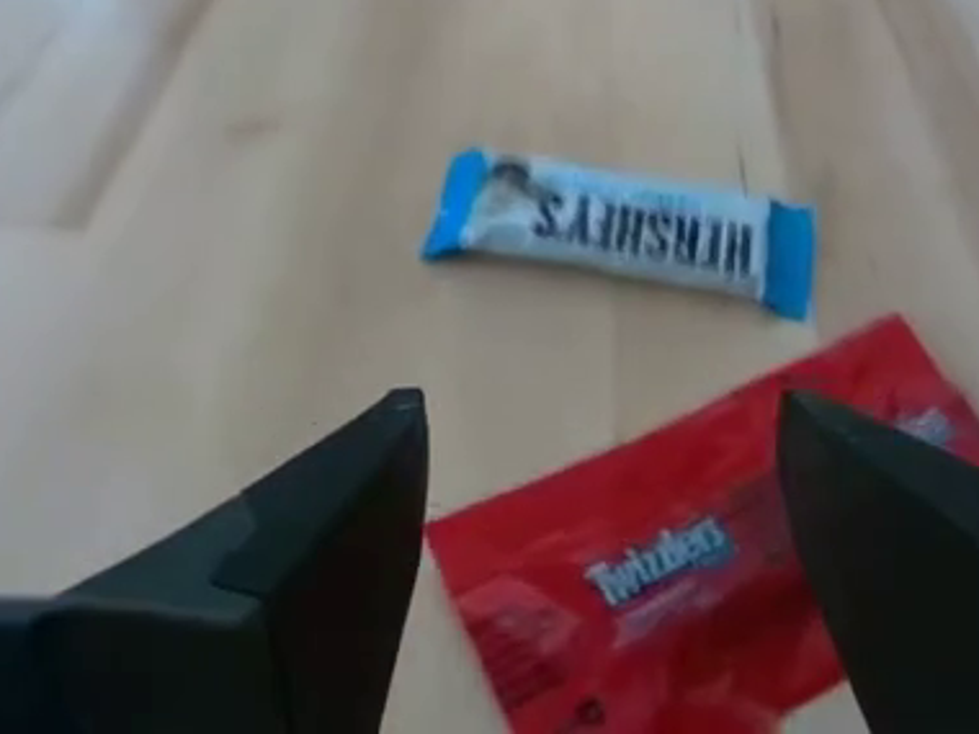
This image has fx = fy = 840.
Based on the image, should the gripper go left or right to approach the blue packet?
left
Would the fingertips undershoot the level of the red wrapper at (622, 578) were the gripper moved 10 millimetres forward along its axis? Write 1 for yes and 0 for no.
1
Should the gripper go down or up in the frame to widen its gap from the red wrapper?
up
